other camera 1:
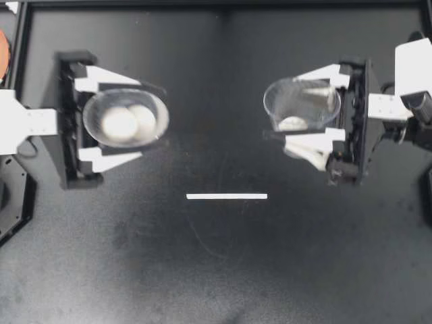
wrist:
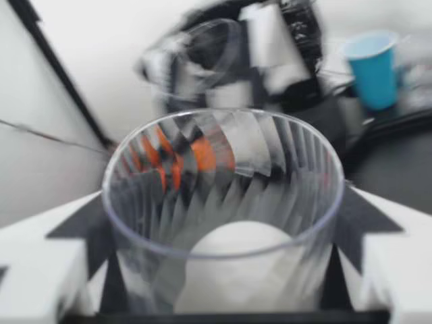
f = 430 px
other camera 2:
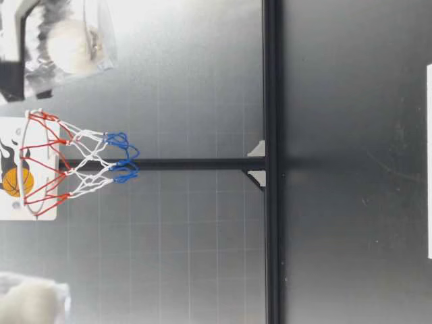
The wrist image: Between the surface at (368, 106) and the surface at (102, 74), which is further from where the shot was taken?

The surface at (102, 74).

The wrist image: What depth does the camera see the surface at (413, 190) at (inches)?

22.4 inches.

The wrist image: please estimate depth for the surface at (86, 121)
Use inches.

34.6 inches.

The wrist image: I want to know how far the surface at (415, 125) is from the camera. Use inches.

26.5 inches.

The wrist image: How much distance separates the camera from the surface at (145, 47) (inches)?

34.5 inches.

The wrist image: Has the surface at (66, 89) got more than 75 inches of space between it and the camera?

No.

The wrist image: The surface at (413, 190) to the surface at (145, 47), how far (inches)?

22.8 inches.

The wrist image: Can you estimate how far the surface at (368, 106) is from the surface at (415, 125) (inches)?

4.1 inches.

